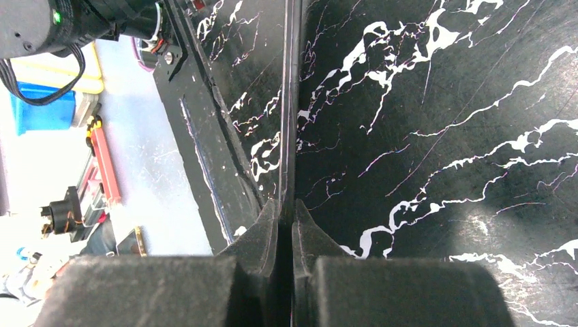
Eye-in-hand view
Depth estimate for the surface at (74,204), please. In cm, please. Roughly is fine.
94 cm
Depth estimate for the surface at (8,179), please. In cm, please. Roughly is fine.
138 cm
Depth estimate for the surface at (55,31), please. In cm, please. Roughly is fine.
21 cm
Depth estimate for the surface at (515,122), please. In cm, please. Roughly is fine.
18 cm
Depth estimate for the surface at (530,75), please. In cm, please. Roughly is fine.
18 cm
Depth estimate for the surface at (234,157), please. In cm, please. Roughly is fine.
39 cm
